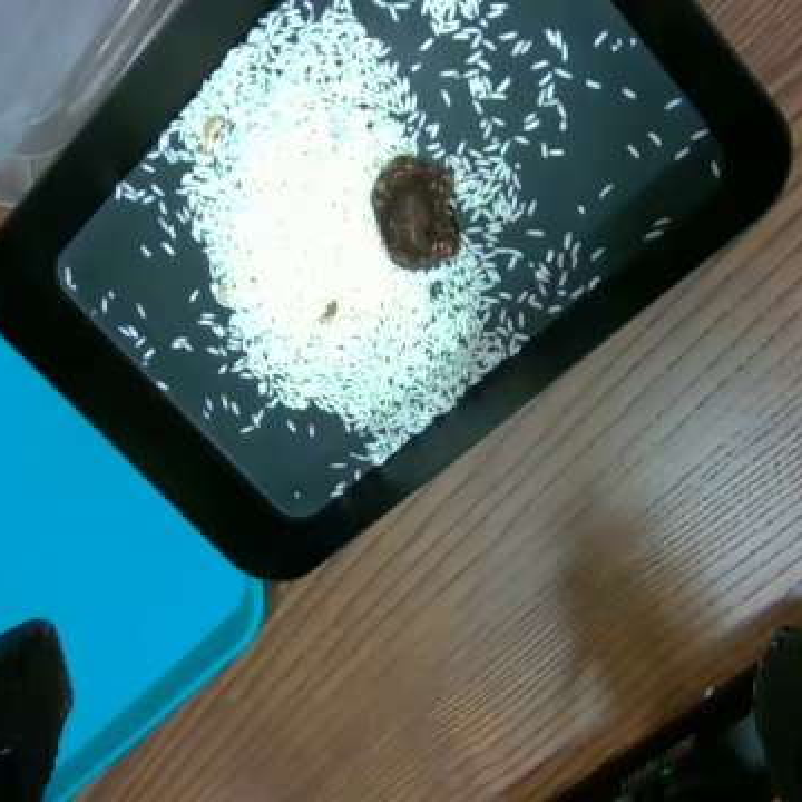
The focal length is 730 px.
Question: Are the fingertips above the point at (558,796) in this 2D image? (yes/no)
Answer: yes

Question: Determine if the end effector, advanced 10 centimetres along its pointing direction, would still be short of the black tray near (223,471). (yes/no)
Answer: yes

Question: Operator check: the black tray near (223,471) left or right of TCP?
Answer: left

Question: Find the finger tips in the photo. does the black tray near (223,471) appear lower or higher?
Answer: higher

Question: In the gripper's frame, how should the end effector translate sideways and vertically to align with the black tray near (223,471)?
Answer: left by 8.9 centimetres, down by 10.2 centimetres

